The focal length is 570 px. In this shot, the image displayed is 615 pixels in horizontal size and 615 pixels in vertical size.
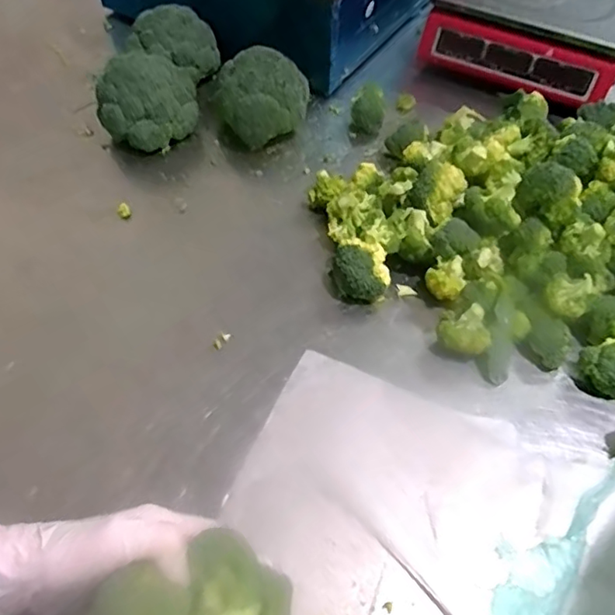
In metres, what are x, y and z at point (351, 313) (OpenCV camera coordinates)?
(0.050, 0.007, 0.651)

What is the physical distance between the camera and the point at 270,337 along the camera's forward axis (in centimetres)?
62.7

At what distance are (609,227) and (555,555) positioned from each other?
345 millimetres

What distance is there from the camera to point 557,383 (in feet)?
1.937

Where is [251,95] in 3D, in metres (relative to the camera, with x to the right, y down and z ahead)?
(-0.076, -0.285, 0.766)

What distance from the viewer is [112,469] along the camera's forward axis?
0.565m

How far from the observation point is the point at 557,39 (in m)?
0.817

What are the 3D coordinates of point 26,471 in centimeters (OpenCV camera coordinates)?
(-29.1, 17.0, 58.8)

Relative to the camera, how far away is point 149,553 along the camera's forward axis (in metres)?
0.320

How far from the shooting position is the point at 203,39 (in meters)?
0.841

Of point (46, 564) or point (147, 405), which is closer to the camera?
point (46, 564)

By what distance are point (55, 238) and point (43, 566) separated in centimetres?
49.5

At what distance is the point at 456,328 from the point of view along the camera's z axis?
594 millimetres

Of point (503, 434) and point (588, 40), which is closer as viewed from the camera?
point (503, 434)

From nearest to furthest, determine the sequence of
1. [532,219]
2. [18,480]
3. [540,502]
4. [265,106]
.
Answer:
[540,502], [18,480], [532,219], [265,106]

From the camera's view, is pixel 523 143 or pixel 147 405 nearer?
pixel 147 405

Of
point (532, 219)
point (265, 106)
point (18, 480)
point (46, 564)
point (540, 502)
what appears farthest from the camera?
point (265, 106)

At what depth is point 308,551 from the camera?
495mm

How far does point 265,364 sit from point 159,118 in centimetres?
38.4

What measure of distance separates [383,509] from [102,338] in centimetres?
35.0

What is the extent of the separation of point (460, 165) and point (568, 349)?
24.5 cm

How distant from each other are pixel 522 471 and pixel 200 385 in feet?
1.078

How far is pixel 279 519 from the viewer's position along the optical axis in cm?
51.2
